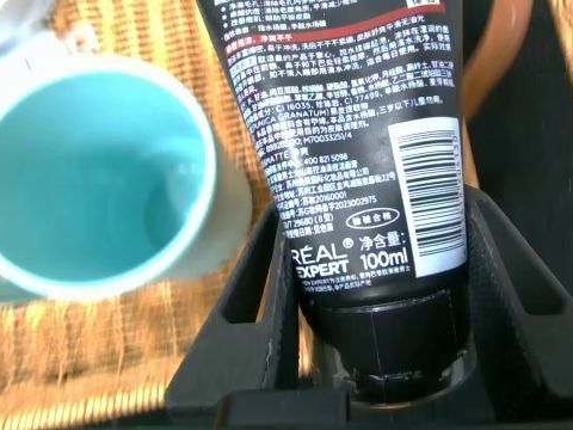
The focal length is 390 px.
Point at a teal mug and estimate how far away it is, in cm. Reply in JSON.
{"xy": [82, 179], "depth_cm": 16.9}
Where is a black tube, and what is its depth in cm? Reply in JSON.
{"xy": [363, 155], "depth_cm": 9.0}
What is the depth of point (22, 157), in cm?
13.8
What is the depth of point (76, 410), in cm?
15.5
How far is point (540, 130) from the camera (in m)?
0.246
